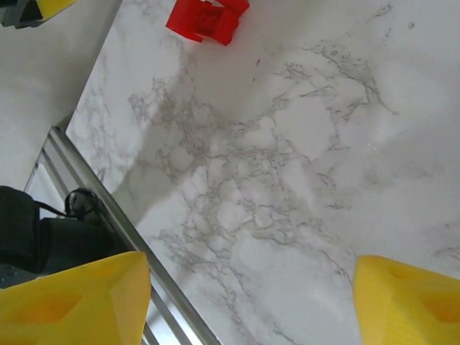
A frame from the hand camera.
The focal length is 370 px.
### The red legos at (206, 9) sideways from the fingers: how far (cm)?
Left by 4.9 centimeters

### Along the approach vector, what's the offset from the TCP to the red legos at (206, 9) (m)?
0.325 meters

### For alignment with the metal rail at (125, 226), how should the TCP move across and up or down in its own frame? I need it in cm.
Left by 14.2 centimeters, down by 19.7 centimeters

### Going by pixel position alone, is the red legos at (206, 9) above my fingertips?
Yes

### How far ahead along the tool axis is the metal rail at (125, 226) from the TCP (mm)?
258 millimeters

